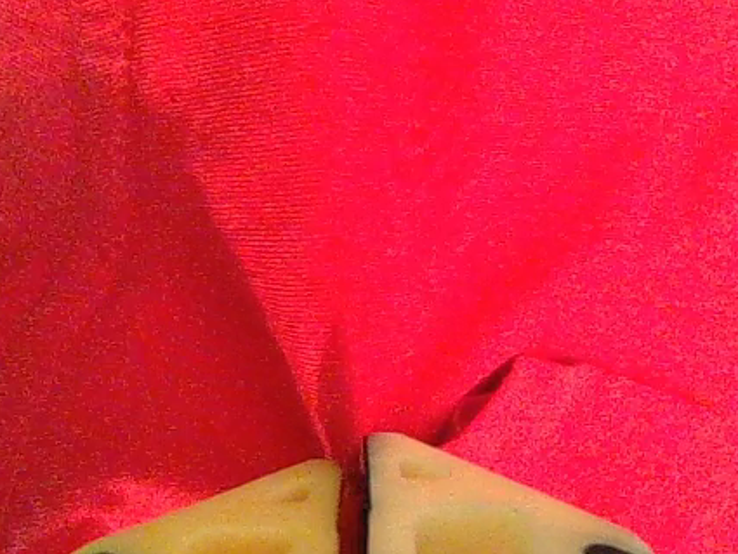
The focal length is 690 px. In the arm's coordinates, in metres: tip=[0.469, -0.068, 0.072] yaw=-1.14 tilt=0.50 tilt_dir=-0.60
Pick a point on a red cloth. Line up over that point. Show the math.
Red cloth: pixel (311, 113)
Where the gripper would land: (253, 351)
Error right in the image ≈ 0.014 m
Error up in the image ≈ 0.045 m
Image right, in the arm's axes = (cos(yaw), sin(yaw)) = (cos(-1.14), sin(-1.14)) = (0.418, -0.909)
Image up, in the arm's axes = (-sin(yaw), cos(yaw)) = (0.909, 0.418)
Move = error right · image right + error up · image up = 0.014 · (0.418, -0.909) + 0.045 · (0.909, 0.418) = (0.047, 0.006) m
Target = tip + move = (0.469, -0.068) + (0.047, 0.006) = (0.516, -0.062) m
Distance to move = √(0.047² + 0.006²) = 0.047 m
Already lined up (within 0.02 m)? 0.047 ≥ 0.02, so no
